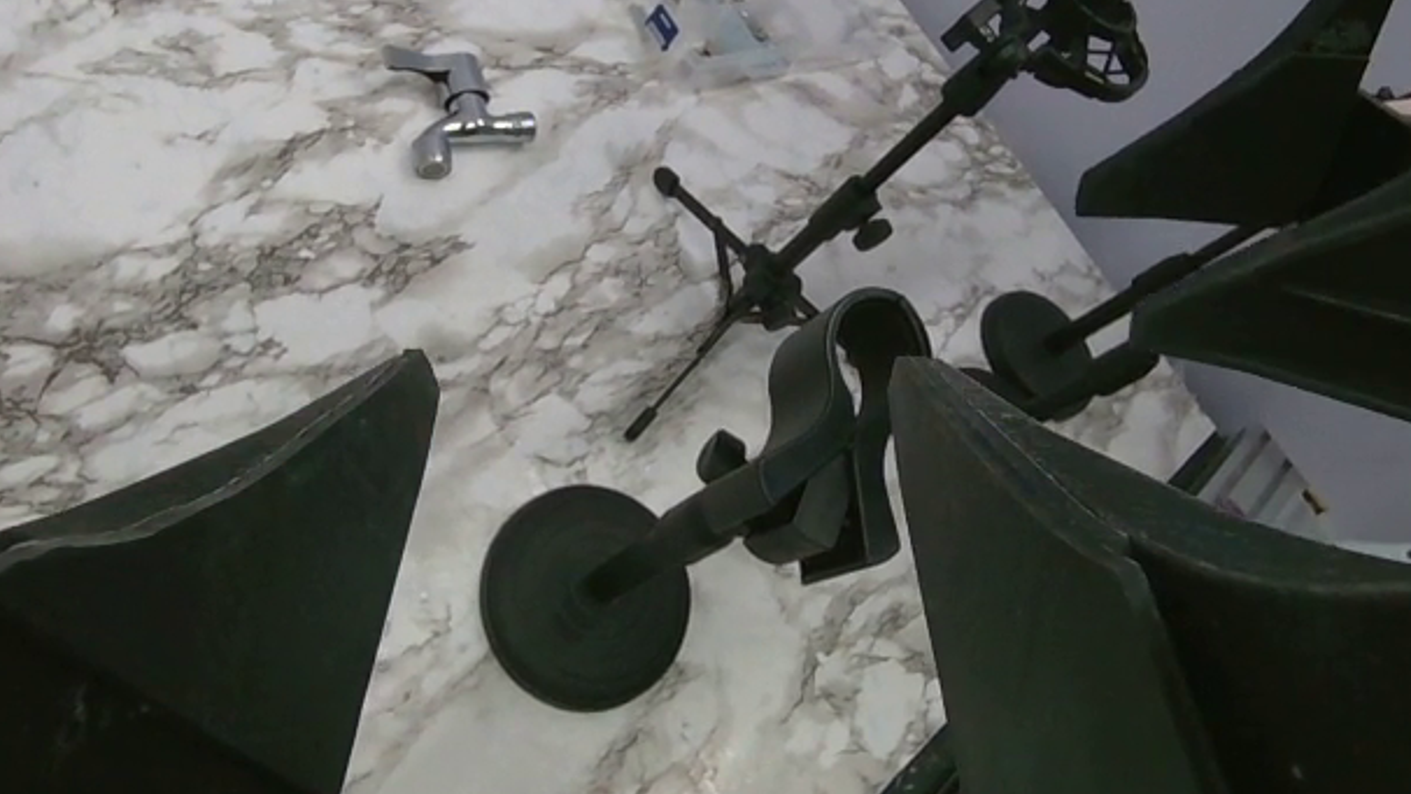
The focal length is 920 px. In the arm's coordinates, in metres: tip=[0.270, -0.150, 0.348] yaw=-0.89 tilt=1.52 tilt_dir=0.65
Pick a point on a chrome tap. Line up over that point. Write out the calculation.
Chrome tap: pixel (471, 126)
Spot straight below the gripper: (335, 720)
Offset right in the picture: about 0.001 m
Offset up in the picture: about 0.326 m
Picture right, in the arm's axes = (cos(yaw), sin(yaw)) = (cos(-0.89), sin(-0.89)) = (0.629, -0.777)
Picture up, in the arm's axes = (-sin(yaw), cos(yaw)) = (0.777, 0.629)
Move = offset right * picture right + offset up * picture up = 0.001 * (0.629, -0.777) + 0.326 * (0.777, 0.629) = (0.254, 0.204) m
Target = tip + move = (0.270, -0.150) + (0.254, 0.204) = (0.524, 0.054) m
Distance to move = sqrt(0.254^2 + 0.204^2) = 0.326 m
Lined up before moving (within 0.02 m)? 0.326 >= 0.02, so no
